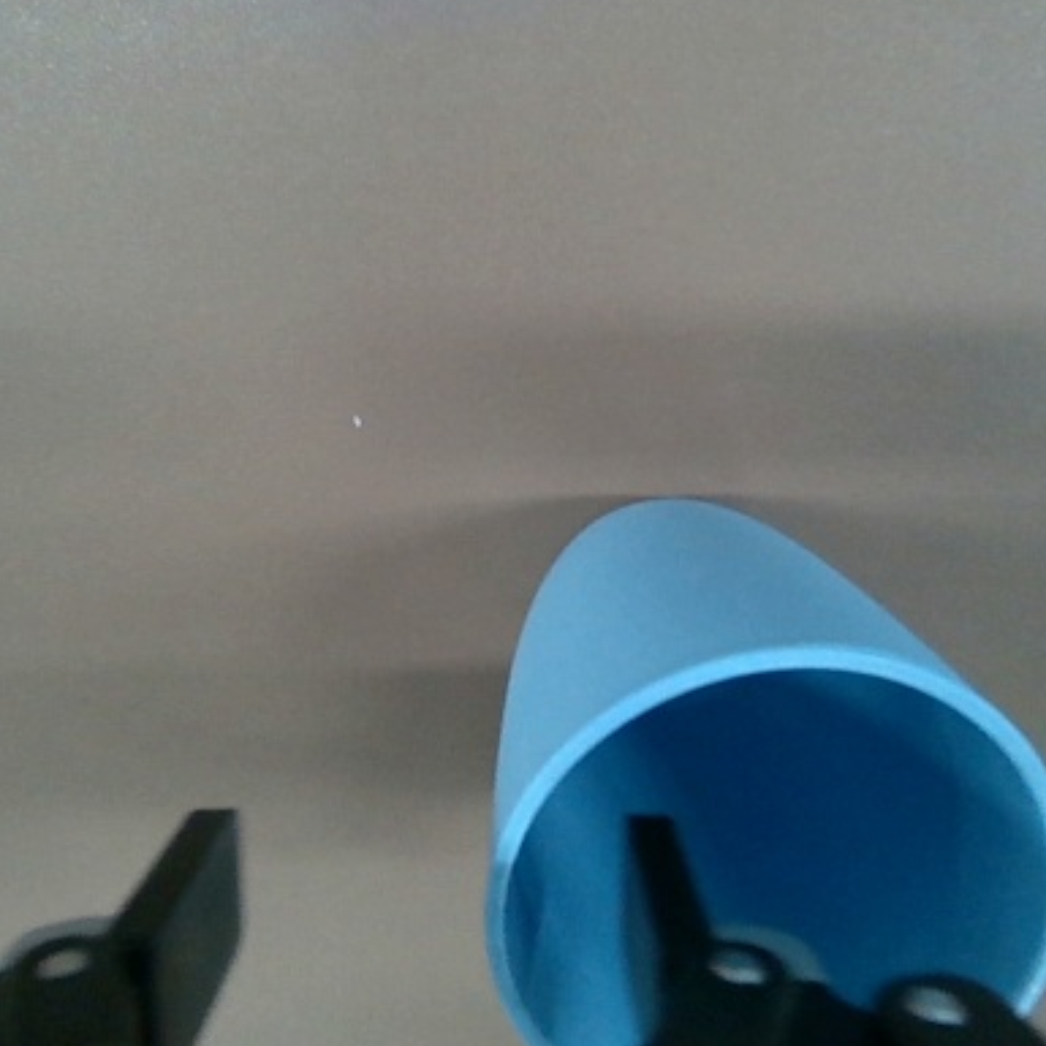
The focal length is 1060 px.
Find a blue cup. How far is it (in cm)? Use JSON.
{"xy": [870, 821], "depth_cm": 18.7}
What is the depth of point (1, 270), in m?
0.214
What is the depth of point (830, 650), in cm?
13.2
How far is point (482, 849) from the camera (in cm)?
25.5
